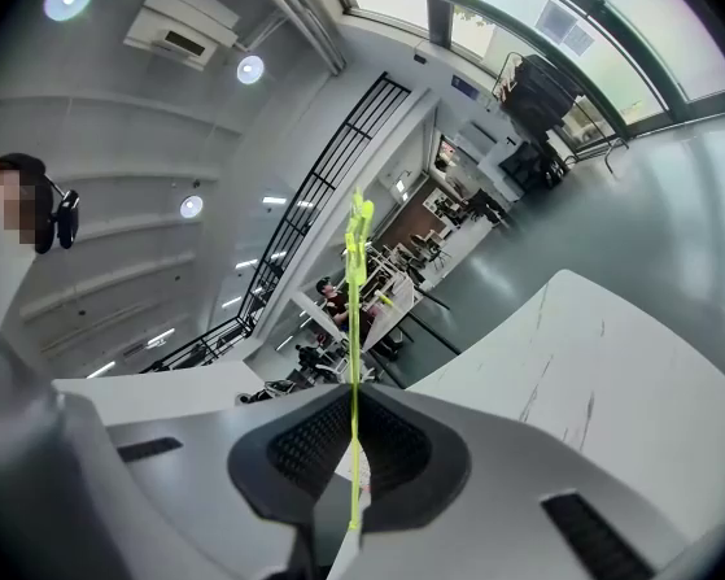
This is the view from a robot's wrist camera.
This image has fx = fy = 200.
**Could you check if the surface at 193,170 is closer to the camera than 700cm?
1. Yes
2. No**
1.

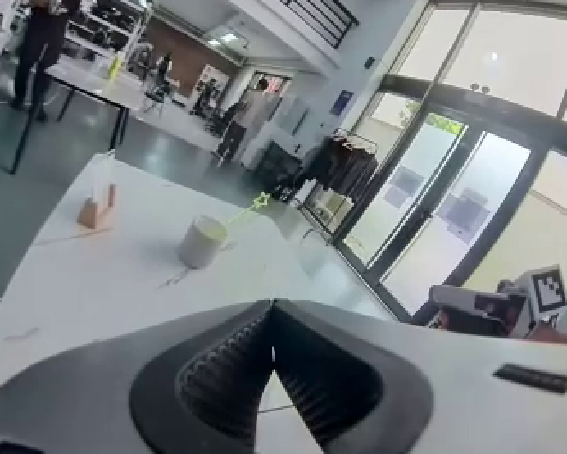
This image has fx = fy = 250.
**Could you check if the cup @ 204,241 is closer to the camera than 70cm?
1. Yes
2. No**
1.

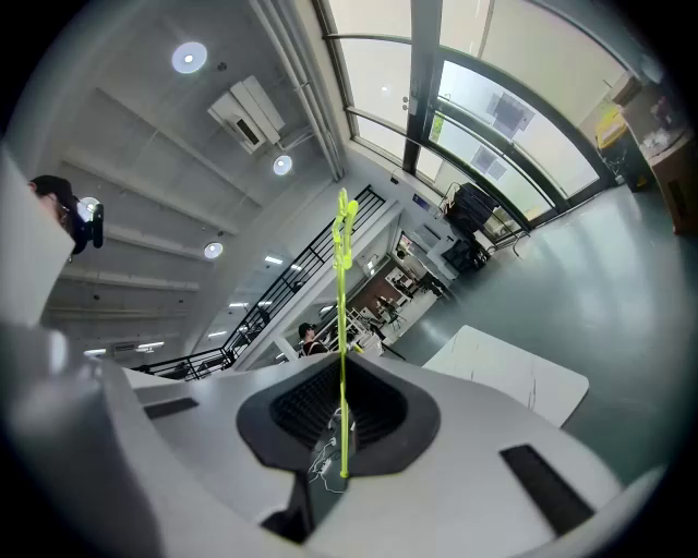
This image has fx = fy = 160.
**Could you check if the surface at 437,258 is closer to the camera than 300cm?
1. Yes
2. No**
2.

